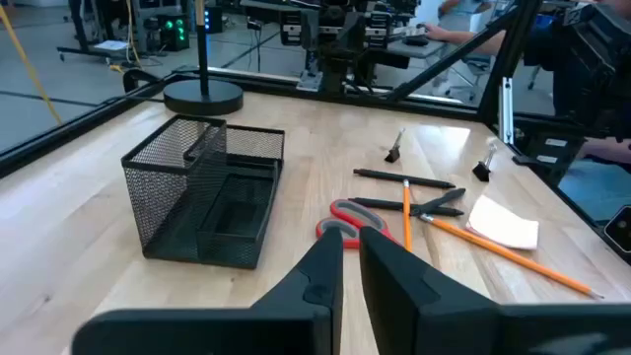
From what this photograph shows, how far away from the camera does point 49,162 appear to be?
39.2 cm

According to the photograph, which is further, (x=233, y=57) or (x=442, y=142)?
(x=233, y=57)

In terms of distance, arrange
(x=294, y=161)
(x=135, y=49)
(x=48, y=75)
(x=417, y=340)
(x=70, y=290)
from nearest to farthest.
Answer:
1. (x=417, y=340)
2. (x=70, y=290)
3. (x=294, y=161)
4. (x=48, y=75)
5. (x=135, y=49)

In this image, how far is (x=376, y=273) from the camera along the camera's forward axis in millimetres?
83

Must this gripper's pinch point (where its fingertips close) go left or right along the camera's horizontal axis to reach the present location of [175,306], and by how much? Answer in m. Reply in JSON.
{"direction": "left", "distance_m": 0.121}

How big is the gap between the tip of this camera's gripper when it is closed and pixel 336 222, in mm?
238

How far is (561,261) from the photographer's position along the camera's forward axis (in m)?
0.340

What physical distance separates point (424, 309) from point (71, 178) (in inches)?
17.22

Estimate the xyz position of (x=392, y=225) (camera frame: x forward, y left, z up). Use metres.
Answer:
(0.364, -0.085, -0.051)

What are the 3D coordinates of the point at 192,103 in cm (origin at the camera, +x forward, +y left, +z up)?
(56.4, 22.3, 13.8)

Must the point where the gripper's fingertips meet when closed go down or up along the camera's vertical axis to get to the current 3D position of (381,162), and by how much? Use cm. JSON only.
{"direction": "up", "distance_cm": 4.8}

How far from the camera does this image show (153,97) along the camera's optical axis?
0.617 metres

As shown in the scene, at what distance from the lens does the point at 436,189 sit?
17.41 inches

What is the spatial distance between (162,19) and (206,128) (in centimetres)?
461.0

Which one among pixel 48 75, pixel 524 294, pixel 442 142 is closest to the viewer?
pixel 524 294

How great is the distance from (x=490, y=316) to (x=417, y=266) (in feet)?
0.122

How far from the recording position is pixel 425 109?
715mm

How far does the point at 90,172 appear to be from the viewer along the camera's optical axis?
0.384 meters

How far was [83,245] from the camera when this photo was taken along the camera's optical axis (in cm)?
28.7

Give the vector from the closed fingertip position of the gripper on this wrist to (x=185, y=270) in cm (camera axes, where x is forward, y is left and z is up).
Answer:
(16.7, 12.5, -5.9)

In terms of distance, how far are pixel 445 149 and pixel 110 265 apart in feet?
1.691

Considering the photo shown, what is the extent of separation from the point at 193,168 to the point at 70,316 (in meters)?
0.138

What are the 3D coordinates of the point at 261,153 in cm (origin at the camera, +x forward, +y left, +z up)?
(44.5, 7.8, 3.8)

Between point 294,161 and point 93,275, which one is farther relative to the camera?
point 294,161

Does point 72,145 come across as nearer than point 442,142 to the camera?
Yes

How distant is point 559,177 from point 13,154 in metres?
1.004

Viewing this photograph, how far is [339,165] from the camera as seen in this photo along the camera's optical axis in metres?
0.472
